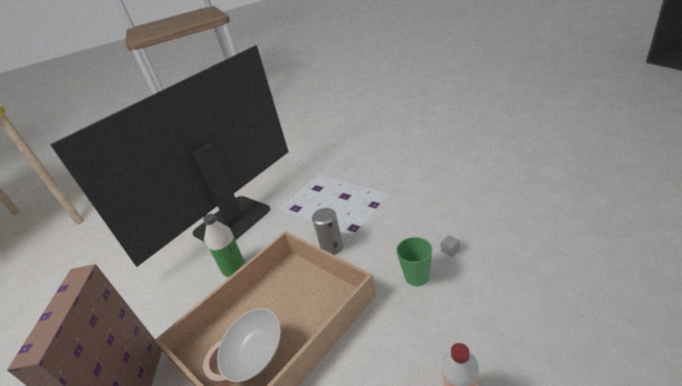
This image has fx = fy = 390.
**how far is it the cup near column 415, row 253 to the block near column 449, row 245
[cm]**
approx. 9.3 centimetres

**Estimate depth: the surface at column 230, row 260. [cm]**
approx. 102.8 centimetres

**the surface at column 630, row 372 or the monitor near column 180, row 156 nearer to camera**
the surface at column 630, row 372

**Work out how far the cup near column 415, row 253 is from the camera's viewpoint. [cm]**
approx. 96.2 centimetres

